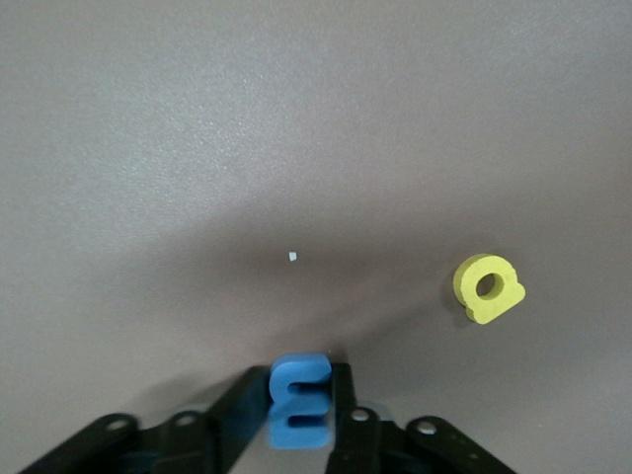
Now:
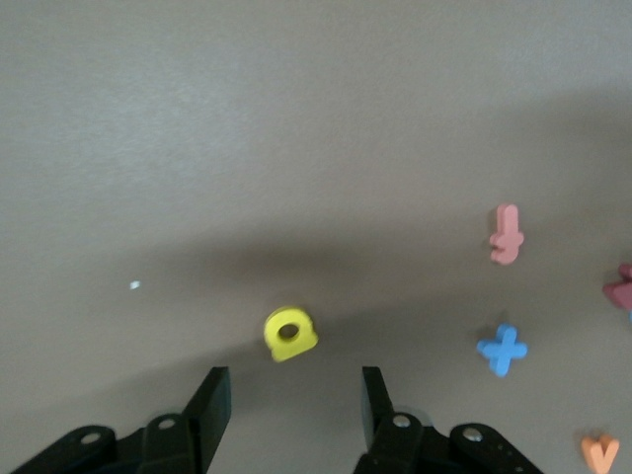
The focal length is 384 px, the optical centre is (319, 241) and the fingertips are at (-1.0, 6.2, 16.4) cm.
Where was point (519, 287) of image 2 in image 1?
out of view
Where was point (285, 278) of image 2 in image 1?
[471, 219]
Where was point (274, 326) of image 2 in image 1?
[470, 280]
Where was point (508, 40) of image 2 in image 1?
out of view
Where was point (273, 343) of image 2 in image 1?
[472, 302]
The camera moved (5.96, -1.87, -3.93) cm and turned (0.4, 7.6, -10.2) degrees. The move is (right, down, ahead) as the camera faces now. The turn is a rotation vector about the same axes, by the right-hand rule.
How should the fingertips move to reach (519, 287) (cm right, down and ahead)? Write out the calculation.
Same point in image 1: out of view, so can't triangulate
Depth by eye ~ 23.5 cm
Right of the camera ~ 12.4 cm
Down from the camera ~ 2.9 cm
From the fingertips = (right, down, depth) - fingertips = (12.4, 2.9, 23.5) - (-1.0, 6.2, 16.4) = (13.4, -3.3, 7.1) cm
Between the fingers? no
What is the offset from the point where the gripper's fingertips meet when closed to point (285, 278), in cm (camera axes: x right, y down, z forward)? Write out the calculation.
Same point in image 1: (471, 219)
Lens distortion: small
Without the rotation = (471, 219) rotated by (-0.4, -7.6, 10.2) degrees = (416, 244)
Shift in x = 416 - 285 = 131 px
Pixels from centre = 416 - 319 = 97 px
Depth = (focal length * move right - pixels from centre * move ahead) / shift = (384 * 5.96 - 97 * (-3.93)) / 131 = (2288.64 - (-381.21)) / 131 = 2669.85 / 131 = 20.4 cm
Right of the camera = (x - centre x) * depth / focal length = (285 - 319) * 20.4 / 384 = -1.8 cm
Down from the camera = (y - centre y) * depth / focal length = (278 - 241) * 20.4 / 384 = 2.0 cm
From the fingertips = (right, down, depth) - fingertips = (-1.8, 2.0, 20.4) - (-1.0, 6.2, 16.4) = (-0.8, -4.2, 4.0) cm
Between the fingers? no
